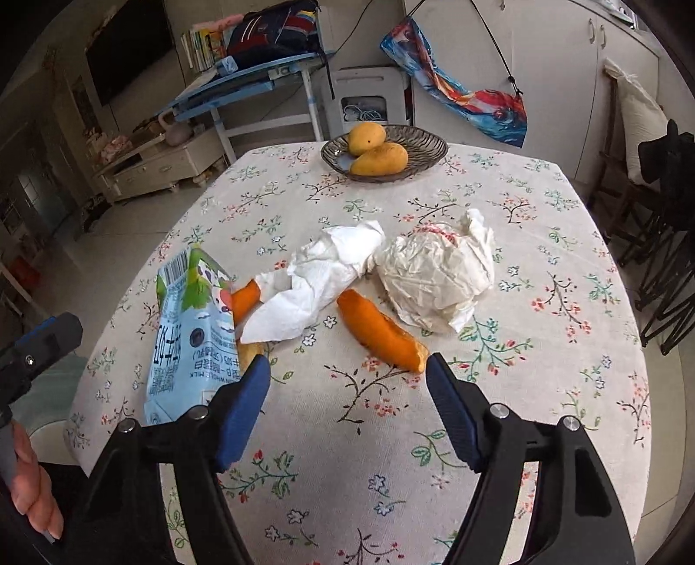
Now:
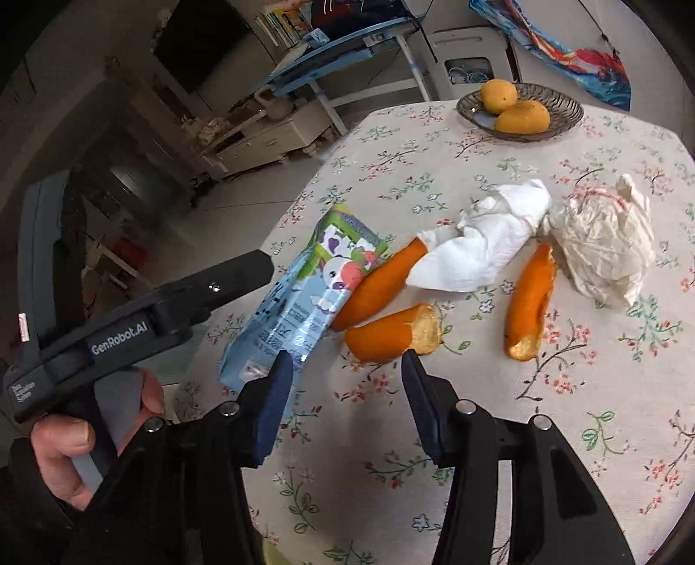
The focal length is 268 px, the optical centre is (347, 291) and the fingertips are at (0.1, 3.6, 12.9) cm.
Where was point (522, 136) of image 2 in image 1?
[375, 178]
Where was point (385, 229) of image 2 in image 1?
[232, 270]
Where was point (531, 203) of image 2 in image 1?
[360, 245]
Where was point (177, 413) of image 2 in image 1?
[67, 444]
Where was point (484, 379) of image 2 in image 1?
[305, 405]
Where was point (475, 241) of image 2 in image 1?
[302, 291]
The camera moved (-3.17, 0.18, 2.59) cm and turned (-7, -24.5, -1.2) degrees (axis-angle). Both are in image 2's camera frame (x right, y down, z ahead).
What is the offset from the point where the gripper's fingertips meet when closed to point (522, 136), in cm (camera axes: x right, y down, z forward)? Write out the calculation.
Match in image 1: (375, 178)
Lens distortion: too large to triangulate
Depth by eye ≈ 17.5 cm
Right of the camera ≈ 16.0 cm
Down from the camera ≈ -14.2 cm
From the fingertips = (right, down, depth) − fingertips = (16.0, -14.2, 17.5) − (0.1, 3.6, 12.9) = (15.9, -17.8, 4.6) cm
Between the fingers? no
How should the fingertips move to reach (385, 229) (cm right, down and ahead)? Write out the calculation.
Match in image 1: (232, 270)
Lens distortion: too large to triangulate
Depth by eye ≈ 20.5 cm
Right of the camera ≈ 3.0 cm
Down from the camera ≈ -4.9 cm
From the fingertips = (right, down, depth) − fingertips = (3.0, -4.9, 20.5) − (0.1, 3.6, 12.9) = (2.9, -8.5, 7.6) cm
Between the fingers? no
